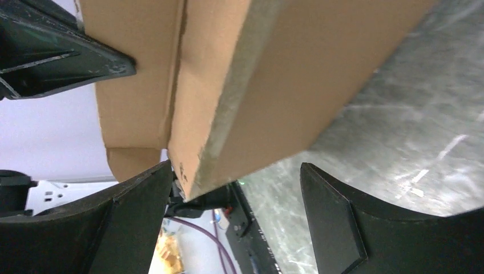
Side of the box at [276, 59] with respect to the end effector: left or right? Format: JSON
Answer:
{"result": "right"}
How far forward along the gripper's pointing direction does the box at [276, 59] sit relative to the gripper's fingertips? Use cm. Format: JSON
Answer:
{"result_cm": 4.6}
